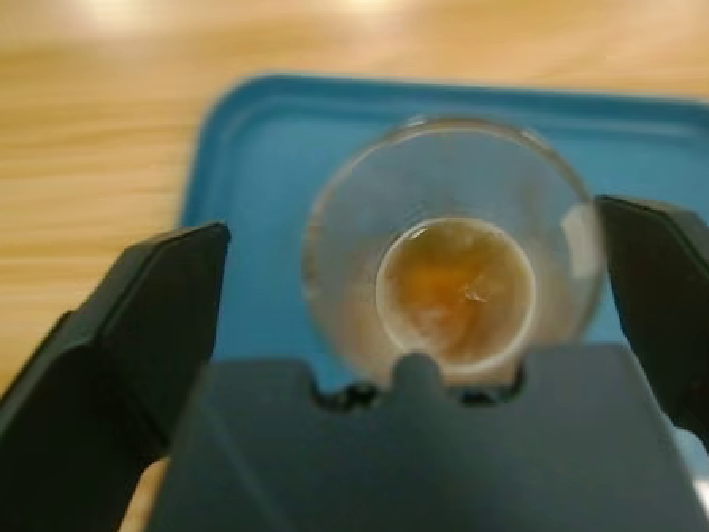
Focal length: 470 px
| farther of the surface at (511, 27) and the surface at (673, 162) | the surface at (511, 27) |
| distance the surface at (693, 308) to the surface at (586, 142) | 5.4 inches |
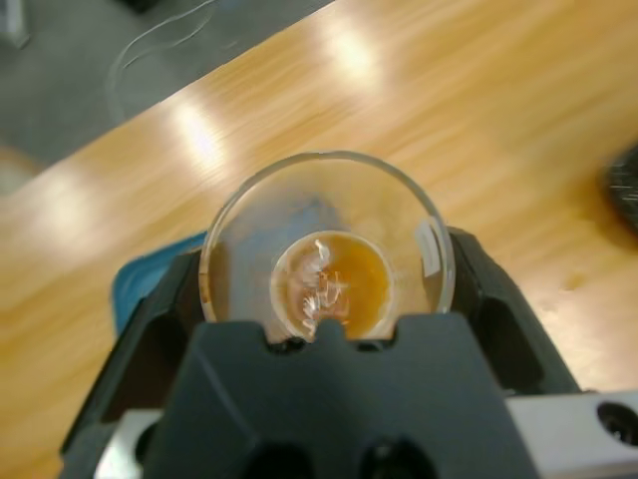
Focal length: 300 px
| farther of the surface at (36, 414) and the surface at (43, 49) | the surface at (43, 49) |
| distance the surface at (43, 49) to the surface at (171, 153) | 95.8 inches |
